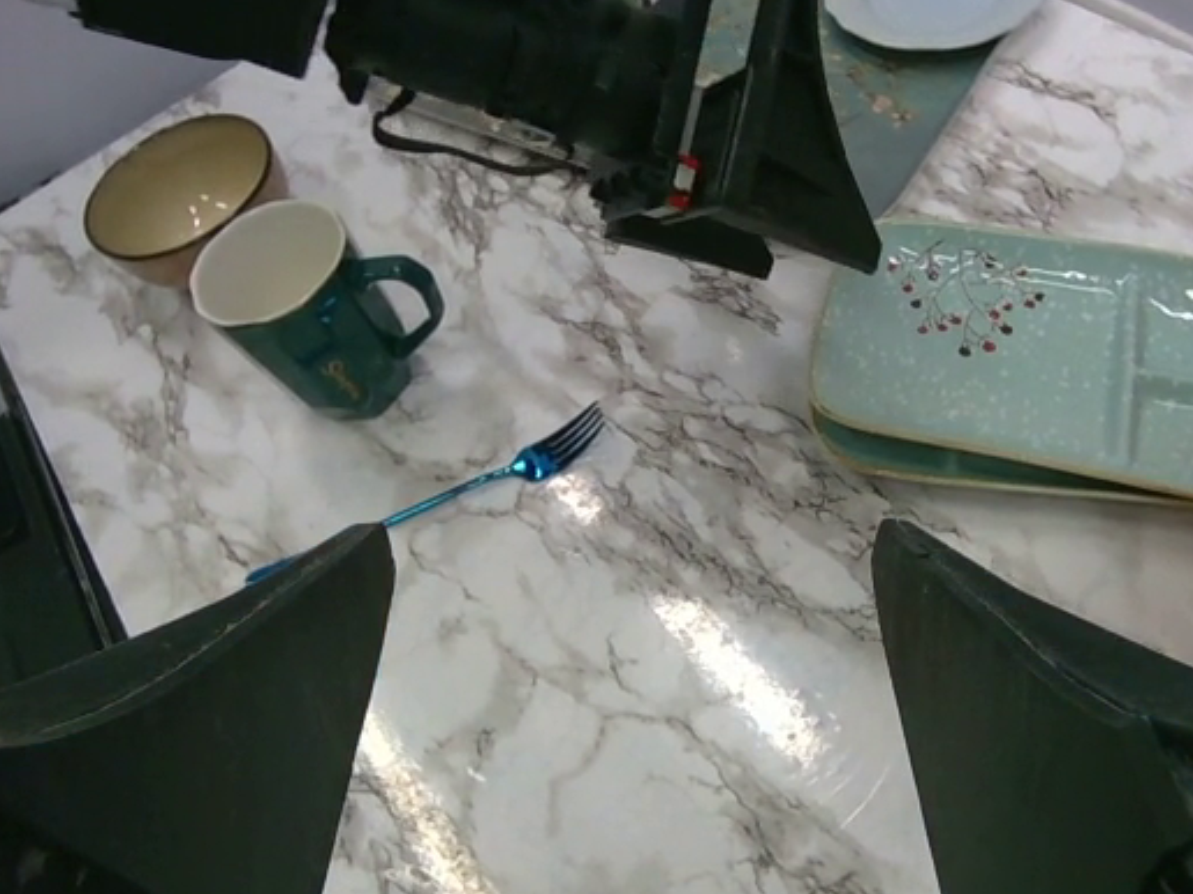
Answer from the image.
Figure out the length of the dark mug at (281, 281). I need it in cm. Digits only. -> 11.6
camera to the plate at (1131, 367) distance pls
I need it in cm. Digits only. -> 42.9
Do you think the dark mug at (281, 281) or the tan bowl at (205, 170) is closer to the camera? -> dark mug
